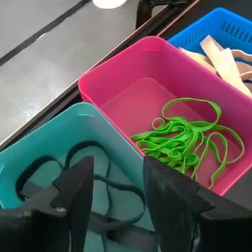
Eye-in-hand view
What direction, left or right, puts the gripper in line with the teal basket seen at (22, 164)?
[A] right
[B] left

B

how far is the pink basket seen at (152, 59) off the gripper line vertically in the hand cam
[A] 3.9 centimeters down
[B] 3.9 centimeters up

B

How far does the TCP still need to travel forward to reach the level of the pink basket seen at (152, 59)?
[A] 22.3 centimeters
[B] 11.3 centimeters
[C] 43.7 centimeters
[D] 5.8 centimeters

A

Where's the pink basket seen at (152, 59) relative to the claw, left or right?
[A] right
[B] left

A

